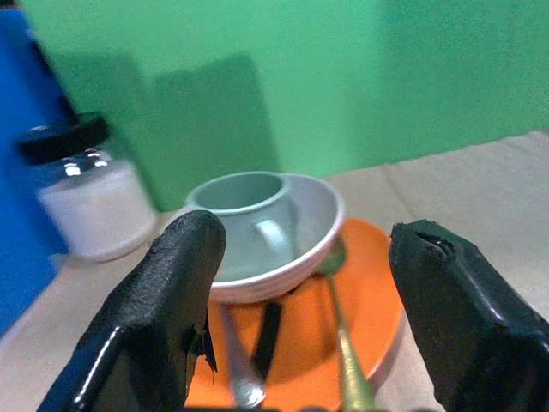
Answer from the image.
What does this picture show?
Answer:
A pale green cup sits in a white bowl on an orange plate with utensils, between two black gripper fingers, with a dark-lidded jar of white contents to the left and a green wall behind.
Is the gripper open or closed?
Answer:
The gripper is open.
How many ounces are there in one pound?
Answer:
16 ounces
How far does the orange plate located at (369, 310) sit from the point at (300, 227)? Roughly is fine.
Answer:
Best guess: 88 mm.
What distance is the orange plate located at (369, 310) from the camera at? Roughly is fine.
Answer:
It's about 262 mm away.
